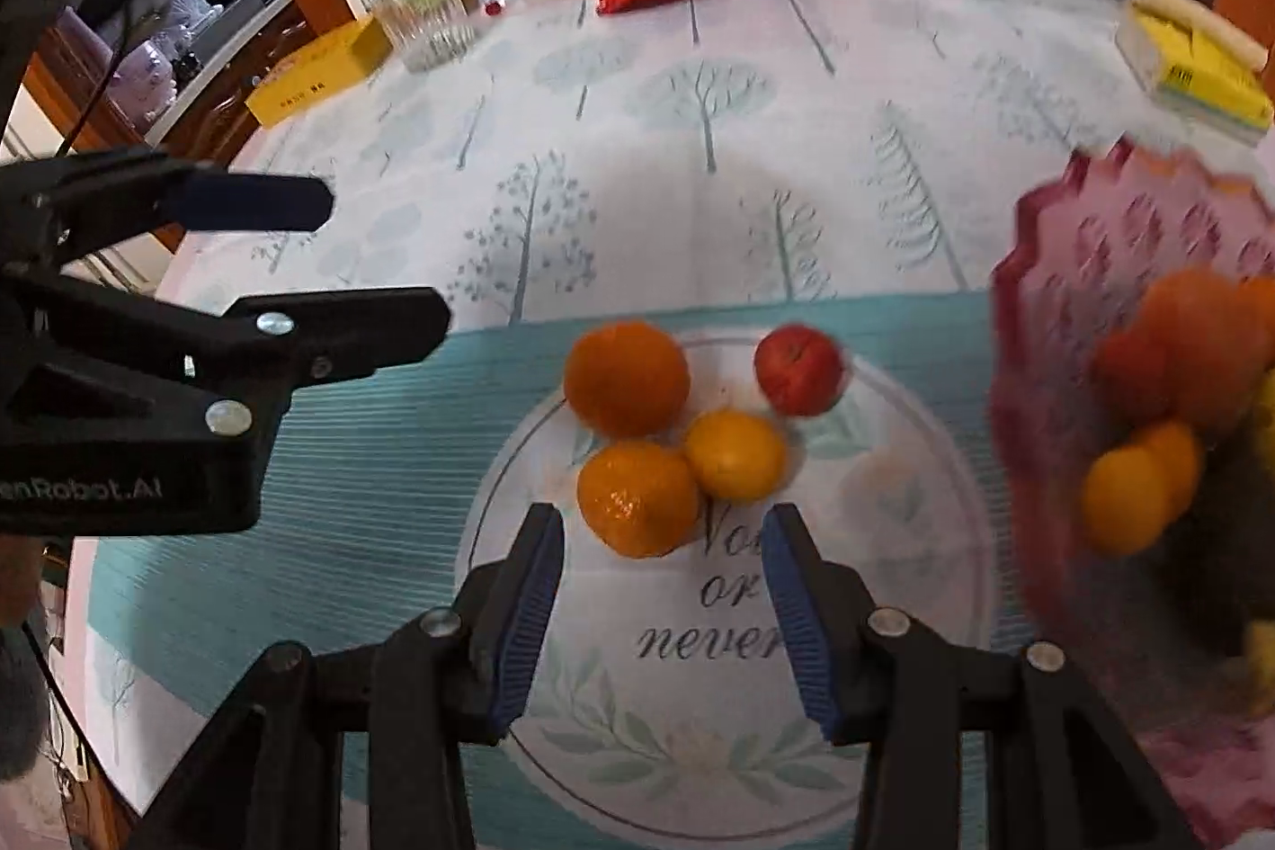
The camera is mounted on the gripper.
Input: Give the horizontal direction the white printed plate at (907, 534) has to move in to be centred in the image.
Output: Left.
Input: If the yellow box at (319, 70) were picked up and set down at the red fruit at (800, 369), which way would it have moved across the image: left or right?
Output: Right.
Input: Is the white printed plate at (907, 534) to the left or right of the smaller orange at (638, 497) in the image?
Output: Right.
